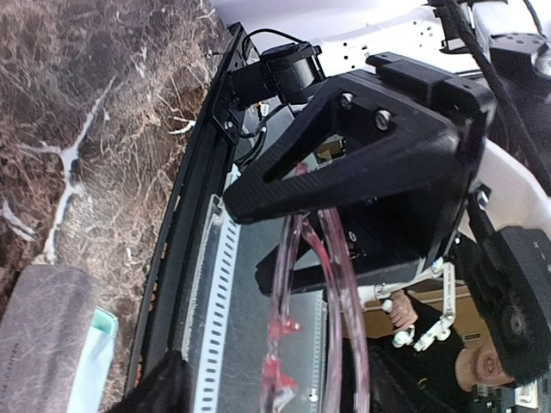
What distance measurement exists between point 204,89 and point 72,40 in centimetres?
20.7

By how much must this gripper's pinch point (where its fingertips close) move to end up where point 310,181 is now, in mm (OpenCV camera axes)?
(11, -62, 0)

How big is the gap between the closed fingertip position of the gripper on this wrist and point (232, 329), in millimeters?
267

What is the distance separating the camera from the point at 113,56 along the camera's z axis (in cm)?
23.7

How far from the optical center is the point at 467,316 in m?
1.874

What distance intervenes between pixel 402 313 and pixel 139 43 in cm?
87.6

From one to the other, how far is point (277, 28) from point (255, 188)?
582 mm

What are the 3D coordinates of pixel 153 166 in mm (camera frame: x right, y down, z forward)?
(-113, -40, 275)

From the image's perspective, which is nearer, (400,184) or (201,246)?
(400,184)

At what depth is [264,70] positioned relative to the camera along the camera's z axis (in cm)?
38.9

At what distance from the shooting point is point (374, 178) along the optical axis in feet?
0.291

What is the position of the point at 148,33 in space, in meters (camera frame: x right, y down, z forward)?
(-0.140, -0.203, 0.285)

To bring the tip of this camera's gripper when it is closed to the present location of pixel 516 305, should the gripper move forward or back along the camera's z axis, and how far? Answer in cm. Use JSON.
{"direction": "back", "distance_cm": 2.1}

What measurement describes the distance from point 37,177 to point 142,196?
10.4cm

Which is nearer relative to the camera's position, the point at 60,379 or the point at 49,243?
the point at 60,379

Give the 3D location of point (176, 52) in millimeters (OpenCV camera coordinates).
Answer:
(-118, -198, 332)

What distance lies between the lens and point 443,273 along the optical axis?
0.840m

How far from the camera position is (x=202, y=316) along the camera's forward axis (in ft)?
0.968

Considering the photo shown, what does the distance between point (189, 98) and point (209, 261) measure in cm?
20.3

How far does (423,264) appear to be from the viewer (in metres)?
0.130

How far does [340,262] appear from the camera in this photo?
0.377 ft

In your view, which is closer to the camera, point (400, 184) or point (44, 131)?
point (400, 184)

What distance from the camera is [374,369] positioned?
80mm

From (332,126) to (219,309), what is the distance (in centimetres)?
26.6

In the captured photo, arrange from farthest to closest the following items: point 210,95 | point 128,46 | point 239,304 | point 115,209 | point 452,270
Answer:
1. point 452,270
2. point 210,95
3. point 239,304
4. point 128,46
5. point 115,209

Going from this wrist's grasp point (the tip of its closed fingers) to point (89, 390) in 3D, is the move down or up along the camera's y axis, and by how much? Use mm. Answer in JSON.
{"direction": "down", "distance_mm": 68}

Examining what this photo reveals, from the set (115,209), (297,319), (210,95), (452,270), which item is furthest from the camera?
(452,270)
